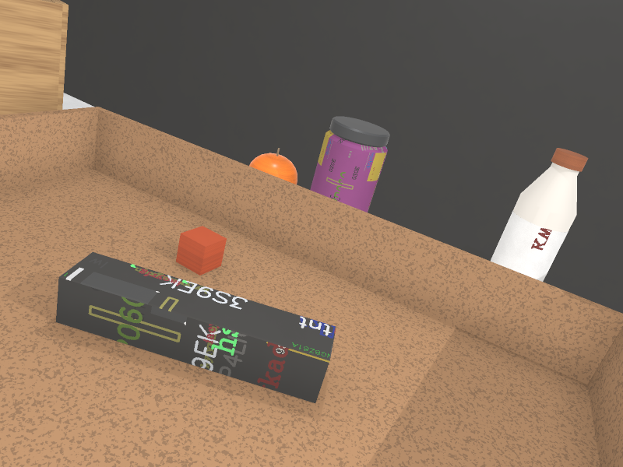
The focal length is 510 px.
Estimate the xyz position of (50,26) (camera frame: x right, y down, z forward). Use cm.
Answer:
(-27.0, -21.4, 52.9)

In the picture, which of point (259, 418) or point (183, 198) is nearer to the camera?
point (259, 418)

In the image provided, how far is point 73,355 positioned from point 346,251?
0.273 m

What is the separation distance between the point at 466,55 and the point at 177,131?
2.199ft

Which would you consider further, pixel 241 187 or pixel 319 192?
pixel 319 192

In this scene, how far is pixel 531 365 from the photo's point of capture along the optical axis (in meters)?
0.467

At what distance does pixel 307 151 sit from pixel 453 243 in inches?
13.42

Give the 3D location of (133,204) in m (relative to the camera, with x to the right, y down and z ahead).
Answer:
(-0.194, -0.032, 0.558)

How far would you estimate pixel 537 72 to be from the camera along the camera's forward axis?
79.8cm

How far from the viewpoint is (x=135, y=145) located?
0.585 m

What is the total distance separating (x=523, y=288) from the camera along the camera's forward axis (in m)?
0.459

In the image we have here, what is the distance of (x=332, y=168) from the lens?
1.926ft

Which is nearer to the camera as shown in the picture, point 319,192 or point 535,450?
point 535,450

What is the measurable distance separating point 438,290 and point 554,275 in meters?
0.464

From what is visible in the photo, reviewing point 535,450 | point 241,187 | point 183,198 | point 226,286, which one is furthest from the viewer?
point 183,198

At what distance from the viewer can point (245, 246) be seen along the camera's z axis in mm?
536

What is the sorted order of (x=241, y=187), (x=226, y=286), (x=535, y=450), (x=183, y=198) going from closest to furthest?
(x=535, y=450) < (x=226, y=286) < (x=241, y=187) < (x=183, y=198)

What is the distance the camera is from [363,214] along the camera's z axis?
50.1 cm

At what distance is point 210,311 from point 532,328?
297 mm

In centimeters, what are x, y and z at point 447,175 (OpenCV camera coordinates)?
(24.1, -10.3, 90.6)

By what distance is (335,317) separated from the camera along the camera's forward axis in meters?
0.456

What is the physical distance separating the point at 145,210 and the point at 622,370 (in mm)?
467

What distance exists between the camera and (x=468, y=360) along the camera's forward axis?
44.7 cm
